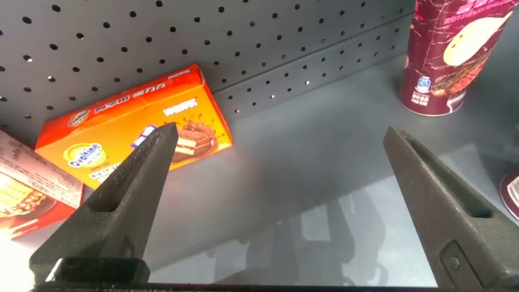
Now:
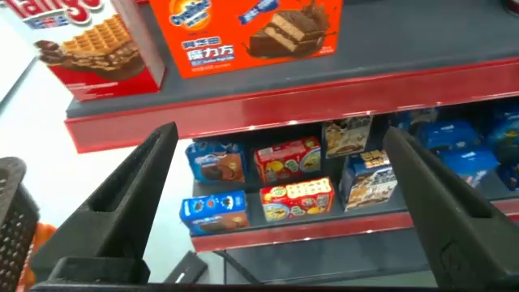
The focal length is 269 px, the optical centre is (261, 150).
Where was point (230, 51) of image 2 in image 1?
out of view
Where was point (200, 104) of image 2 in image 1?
out of view
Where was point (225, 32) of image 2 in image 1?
out of view
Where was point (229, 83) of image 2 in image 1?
out of view
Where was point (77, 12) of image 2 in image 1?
out of view
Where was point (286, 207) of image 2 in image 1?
out of view
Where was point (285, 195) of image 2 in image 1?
out of view
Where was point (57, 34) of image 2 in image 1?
out of view
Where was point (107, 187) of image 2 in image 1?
on the gripper
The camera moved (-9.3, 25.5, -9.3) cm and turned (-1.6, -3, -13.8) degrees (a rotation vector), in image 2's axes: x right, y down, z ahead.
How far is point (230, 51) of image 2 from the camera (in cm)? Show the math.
In image 1: out of view, so can't triangulate
Depth ≈ 22.4 cm
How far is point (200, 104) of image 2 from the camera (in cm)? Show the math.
In image 1: out of view, so can't triangulate
Depth ≈ 22.7 cm
